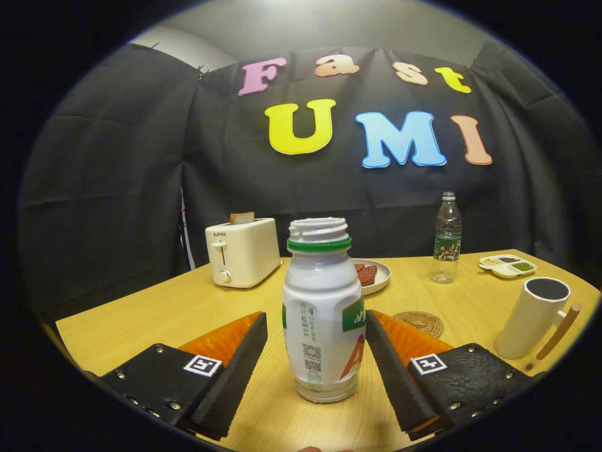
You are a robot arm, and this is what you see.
I want to know how far the toaster at pixel [242, 252] is from the camera. Give it in meters.
=> 0.420
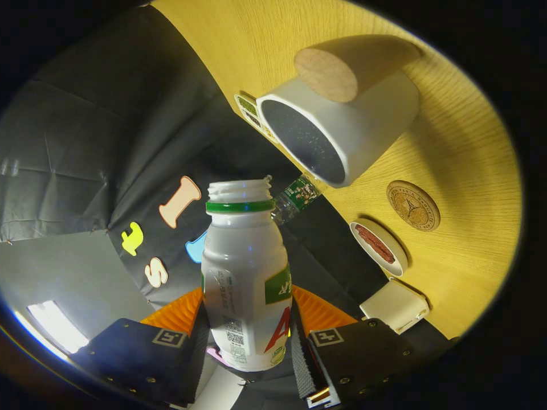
I want to know how far the spot at [313, 328] is from the camera. Give it in meters.
=> 0.075
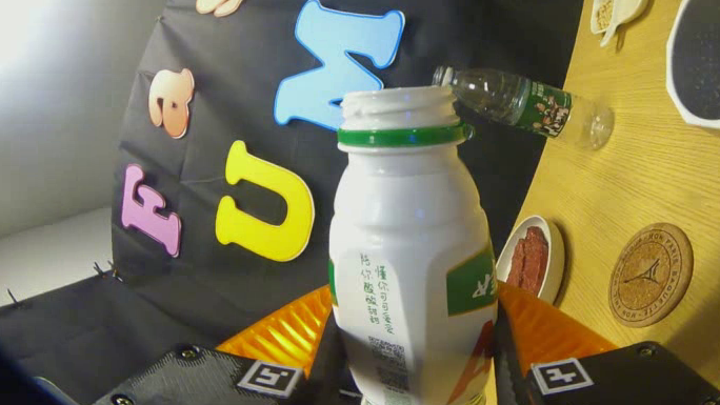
I want to know how far the round cork coaster at pixel [652, 272] is from the camera. Give it in meters.
=> 0.162
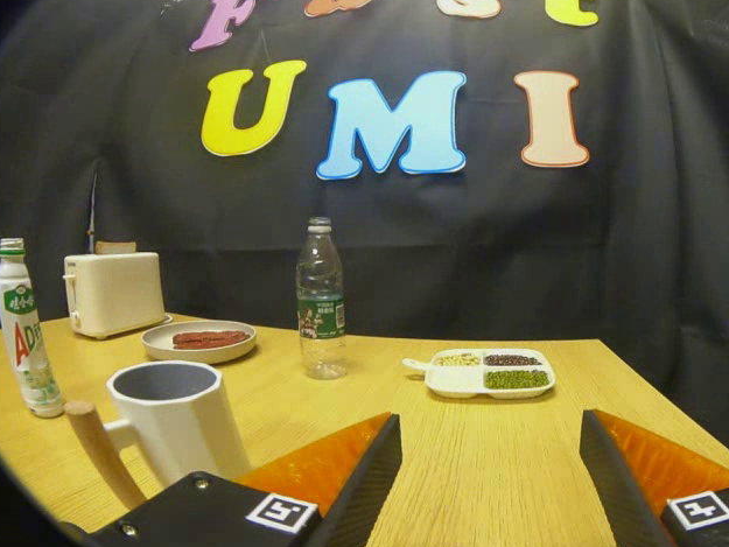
I want to know how far the spot at [621, 68] is from the camera. Give it in meters.
=> 0.636
